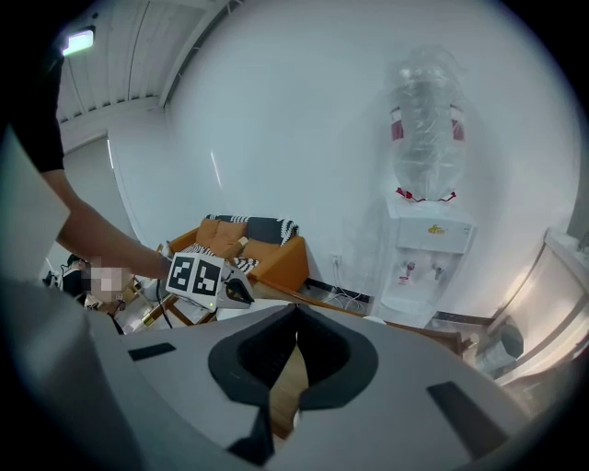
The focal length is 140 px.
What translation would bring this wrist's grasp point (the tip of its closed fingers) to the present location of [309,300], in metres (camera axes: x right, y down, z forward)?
(0.041, 0.122, 0.256)

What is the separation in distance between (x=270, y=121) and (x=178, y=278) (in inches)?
38.30

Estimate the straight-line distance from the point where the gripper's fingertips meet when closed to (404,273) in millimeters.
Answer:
547

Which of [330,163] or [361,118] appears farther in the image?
[330,163]

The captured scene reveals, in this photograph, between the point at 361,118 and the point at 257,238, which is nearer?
the point at 361,118

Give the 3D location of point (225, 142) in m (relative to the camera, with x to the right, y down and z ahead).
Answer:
(-0.631, -0.841, 1.010)

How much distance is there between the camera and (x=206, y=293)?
0.621 feet

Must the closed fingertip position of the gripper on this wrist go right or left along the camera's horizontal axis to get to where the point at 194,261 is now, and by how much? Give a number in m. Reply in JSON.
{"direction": "left", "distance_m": 0.149}

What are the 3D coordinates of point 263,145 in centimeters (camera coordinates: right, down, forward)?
(-23.0, -62.7, 84.1)

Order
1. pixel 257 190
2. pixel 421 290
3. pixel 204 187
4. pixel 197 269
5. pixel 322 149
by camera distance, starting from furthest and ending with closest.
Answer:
pixel 204 187 > pixel 257 190 > pixel 322 149 > pixel 421 290 > pixel 197 269

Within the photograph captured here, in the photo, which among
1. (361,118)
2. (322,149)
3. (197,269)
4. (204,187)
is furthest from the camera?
(204,187)

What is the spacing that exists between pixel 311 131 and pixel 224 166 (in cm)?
94.9

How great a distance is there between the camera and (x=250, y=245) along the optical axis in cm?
115.1

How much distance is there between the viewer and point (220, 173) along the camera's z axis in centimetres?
124.3

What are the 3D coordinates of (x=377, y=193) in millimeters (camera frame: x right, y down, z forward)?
(397, -214, 613)

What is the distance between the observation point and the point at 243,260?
1114mm

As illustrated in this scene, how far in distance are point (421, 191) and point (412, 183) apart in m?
0.04

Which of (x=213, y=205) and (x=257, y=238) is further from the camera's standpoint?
(x=213, y=205)

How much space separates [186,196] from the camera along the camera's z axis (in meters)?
2.04

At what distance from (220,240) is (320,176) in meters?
1.13

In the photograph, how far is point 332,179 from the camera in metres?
0.71

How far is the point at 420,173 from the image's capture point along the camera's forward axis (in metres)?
0.31

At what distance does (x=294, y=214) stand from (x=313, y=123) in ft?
1.91

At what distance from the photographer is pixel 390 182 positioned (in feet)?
1.82

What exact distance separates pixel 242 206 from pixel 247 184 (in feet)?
0.82

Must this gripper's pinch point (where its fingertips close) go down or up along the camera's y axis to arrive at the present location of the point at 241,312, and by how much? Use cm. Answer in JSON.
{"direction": "down", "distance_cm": 12.7}

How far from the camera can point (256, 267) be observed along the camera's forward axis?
77.1 centimetres
